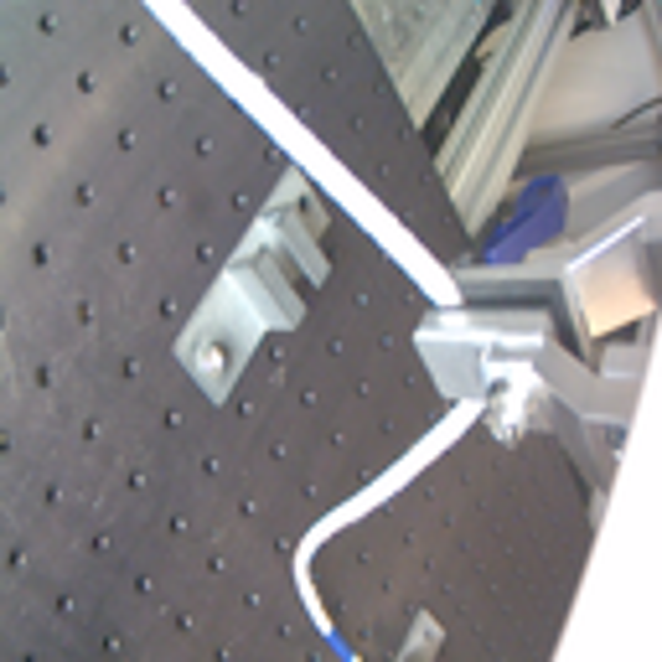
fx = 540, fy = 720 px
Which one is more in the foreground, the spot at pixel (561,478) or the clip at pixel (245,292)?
The clip at pixel (245,292) is closer.
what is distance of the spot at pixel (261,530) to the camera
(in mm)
Roughly 247 millimetres from the viewpoint.
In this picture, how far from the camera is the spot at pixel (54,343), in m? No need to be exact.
Roughly 0.19 metres.
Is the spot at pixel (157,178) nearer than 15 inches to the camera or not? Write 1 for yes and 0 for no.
1
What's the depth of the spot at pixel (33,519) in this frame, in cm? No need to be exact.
Maybe 18 centimetres.
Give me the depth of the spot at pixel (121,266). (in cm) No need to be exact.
Close to 21 centimetres.
